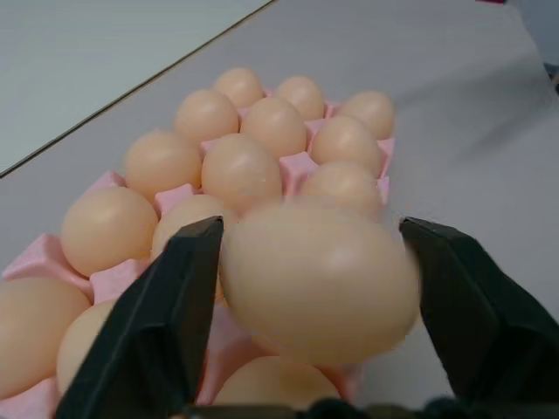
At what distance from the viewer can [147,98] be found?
28.2 cm

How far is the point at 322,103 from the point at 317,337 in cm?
18.0

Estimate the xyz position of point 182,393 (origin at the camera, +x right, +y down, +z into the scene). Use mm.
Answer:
(-19, 36, 67)

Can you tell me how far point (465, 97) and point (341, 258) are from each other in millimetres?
297

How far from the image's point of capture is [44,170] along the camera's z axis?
0.213 m

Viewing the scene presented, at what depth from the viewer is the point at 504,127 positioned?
0.268 m

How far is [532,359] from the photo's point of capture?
6.1 centimetres

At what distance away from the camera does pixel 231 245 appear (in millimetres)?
92

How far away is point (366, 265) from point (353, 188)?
0.072 meters

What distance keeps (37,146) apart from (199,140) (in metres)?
0.123

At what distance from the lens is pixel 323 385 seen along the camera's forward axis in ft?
0.310

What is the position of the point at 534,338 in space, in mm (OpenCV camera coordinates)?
(46, 23, 60)

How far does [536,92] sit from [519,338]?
1.129ft

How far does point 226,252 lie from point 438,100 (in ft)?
0.911

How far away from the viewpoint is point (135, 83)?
296 mm

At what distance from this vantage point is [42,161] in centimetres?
21.8

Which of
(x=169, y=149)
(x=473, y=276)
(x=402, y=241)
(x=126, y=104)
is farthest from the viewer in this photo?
(x=126, y=104)

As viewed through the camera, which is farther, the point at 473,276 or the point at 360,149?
the point at 360,149

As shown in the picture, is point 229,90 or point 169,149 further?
point 229,90

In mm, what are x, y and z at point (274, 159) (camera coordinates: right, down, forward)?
(-2, -27, 179)

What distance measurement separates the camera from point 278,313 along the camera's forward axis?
0.078 m

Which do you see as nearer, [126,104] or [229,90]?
[229,90]

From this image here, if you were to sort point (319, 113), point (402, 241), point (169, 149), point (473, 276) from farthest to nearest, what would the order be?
point (319, 113), point (169, 149), point (402, 241), point (473, 276)
